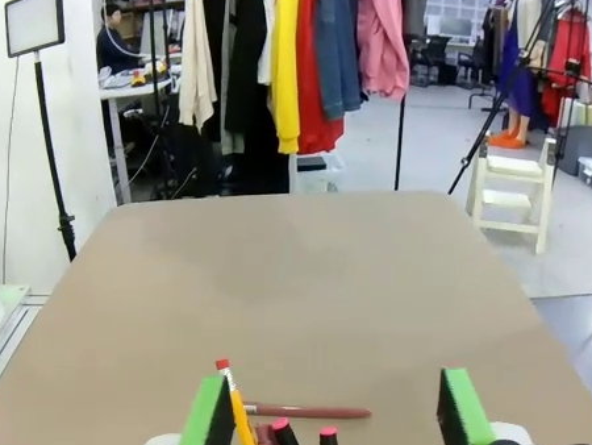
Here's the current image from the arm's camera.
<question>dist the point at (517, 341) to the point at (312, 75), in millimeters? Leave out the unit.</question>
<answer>1407</answer>
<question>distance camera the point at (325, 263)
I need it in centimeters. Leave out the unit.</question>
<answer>61.8</answer>
